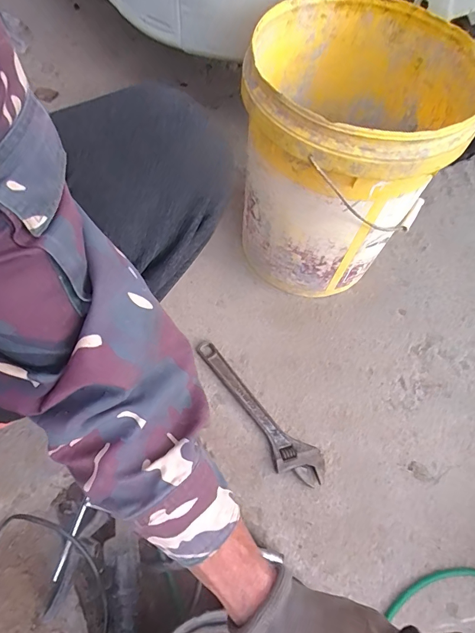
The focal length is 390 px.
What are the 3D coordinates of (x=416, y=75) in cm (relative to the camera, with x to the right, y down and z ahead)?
(24.5, -33.0, 55.1)

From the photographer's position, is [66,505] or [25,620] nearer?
[25,620]

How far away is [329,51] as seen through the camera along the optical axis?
617mm

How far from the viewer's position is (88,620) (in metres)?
0.498

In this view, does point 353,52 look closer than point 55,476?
No

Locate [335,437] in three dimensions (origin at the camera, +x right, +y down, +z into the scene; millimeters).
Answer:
(156, 193, 624)

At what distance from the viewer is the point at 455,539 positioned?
22.01 inches

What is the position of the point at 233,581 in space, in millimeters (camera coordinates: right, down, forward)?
(-3, 196, 285)

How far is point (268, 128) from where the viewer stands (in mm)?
478

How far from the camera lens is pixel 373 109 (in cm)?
61.5

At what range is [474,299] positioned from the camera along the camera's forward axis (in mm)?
752

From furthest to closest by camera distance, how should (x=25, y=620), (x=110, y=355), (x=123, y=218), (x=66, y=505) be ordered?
(x=66, y=505) > (x=25, y=620) > (x=123, y=218) > (x=110, y=355)

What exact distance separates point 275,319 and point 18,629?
22.43 inches

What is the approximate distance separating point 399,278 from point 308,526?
0.483m

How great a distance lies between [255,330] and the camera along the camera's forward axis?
2.315 ft

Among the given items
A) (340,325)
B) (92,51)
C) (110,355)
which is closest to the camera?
(110,355)

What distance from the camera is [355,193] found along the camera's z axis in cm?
50.4

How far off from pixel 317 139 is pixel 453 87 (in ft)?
0.716

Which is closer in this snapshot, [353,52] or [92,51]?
[353,52]

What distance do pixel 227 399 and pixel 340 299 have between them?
0.289 m

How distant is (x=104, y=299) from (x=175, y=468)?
0.445 ft

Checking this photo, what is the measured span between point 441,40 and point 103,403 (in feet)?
1.902

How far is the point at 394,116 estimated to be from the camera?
594 mm
